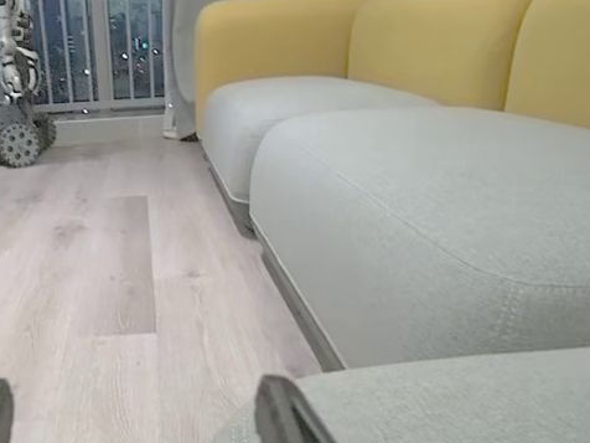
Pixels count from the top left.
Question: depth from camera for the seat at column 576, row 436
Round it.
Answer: 13 inches.

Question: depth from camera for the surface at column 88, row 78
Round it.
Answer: 137 inches.

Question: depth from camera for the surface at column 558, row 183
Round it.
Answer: 32 inches.

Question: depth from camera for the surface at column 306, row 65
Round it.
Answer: 104 inches.

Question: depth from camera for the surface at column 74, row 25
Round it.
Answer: 133 inches.

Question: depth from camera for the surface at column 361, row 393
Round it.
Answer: 15 inches.

